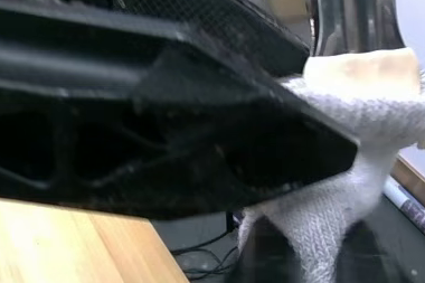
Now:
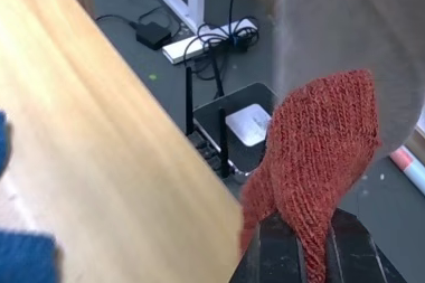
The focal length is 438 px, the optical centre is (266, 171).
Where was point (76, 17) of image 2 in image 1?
hidden
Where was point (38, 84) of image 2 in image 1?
[69, 266]
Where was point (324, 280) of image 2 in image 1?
on the gripper
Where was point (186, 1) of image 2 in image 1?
hidden
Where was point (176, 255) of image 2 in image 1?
out of view
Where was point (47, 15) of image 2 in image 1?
hidden
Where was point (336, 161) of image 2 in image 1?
moved
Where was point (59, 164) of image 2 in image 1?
out of view
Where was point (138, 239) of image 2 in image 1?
out of view
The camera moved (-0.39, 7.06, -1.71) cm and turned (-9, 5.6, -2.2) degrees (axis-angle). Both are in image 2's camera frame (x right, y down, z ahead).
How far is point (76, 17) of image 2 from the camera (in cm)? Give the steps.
In image 1: hidden, so can't triangulate
Depth ~ 33.6 cm
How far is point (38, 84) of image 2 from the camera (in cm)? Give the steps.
In image 1: (69, 266)
Lens distortion: small
Without the rotation = (69, 266) rotated by (9, -5.6, 2.2) degrees = (17, 190)
Disparity in y = 190 - 84 = 106 px
Pixels from centre = 190 - 171 = 19 px
Depth = (focal length * move down - pixels from centre * move ahead) / disparity = (438 * 7.06 - 19 * (-1.71)) / 106 = (3092.28 - (-32.49)) / 106 = 3124.77 / 106 = 29.5 cm
